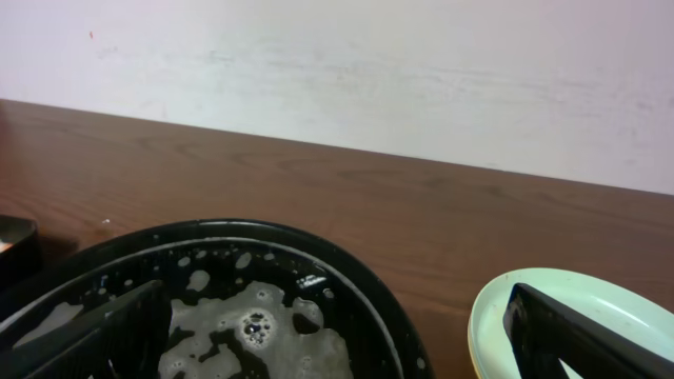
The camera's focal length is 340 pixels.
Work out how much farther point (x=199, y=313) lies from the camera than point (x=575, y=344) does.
22.5 cm.
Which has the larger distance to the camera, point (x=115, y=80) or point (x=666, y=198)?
Point (x=115, y=80).
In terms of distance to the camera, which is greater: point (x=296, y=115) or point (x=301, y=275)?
Point (x=296, y=115).
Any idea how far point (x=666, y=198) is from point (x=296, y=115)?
59.2 cm.
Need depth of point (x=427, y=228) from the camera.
41.8 cm.
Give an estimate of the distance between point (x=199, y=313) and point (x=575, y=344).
29.0 cm.
